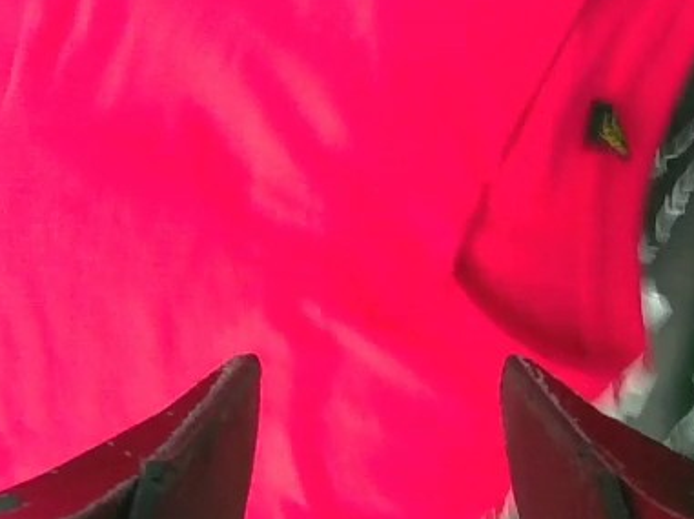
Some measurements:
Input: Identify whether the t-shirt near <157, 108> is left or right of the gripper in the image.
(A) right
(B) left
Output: B
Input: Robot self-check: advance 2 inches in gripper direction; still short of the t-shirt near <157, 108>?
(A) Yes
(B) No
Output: A
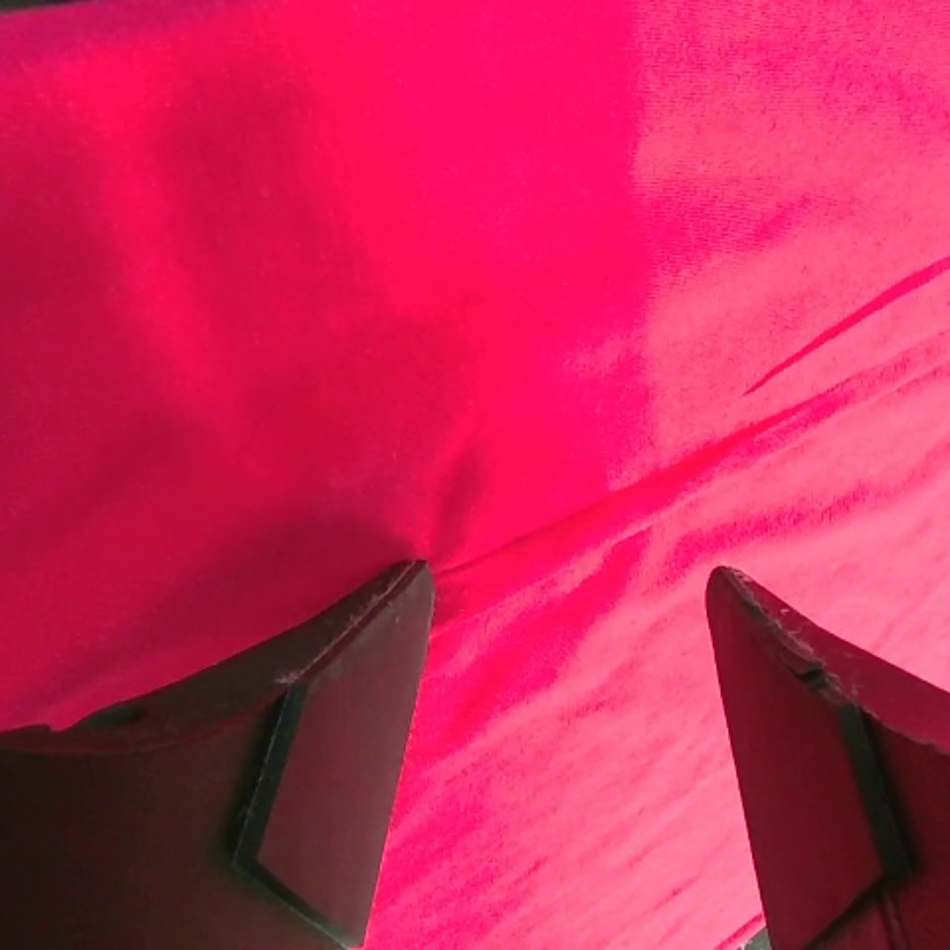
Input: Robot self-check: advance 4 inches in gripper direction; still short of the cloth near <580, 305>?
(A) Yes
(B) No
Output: B
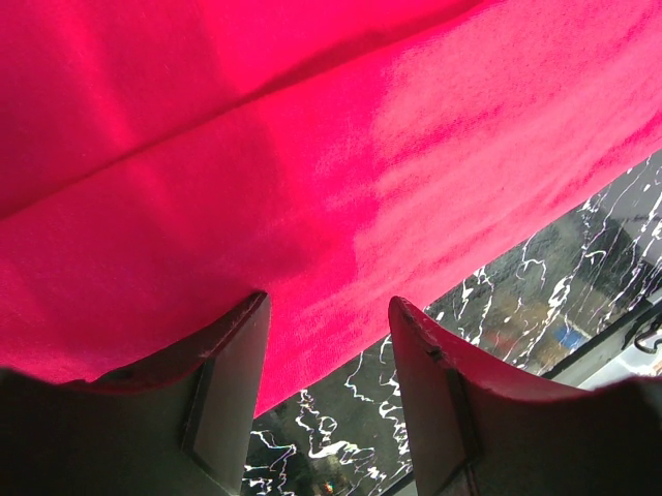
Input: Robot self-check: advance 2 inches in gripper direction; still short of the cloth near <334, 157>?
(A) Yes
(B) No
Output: B
